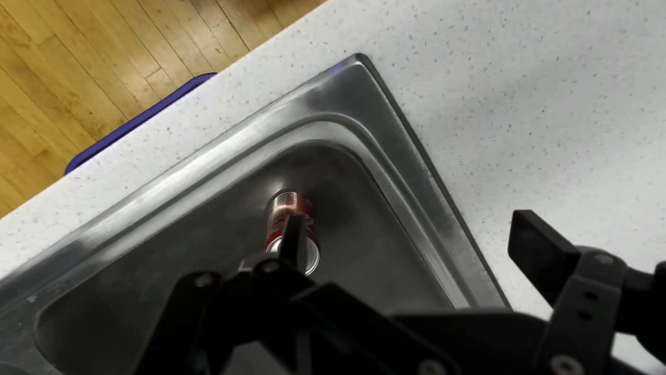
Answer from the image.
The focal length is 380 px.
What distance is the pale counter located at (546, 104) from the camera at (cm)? approx. 32.9 cm
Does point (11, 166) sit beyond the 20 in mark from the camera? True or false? true
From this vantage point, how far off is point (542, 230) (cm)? approx. 13.7 cm
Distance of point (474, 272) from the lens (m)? approx. 0.378 m
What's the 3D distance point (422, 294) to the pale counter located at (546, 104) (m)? approx. 0.310 m
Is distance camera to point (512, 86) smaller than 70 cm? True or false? true
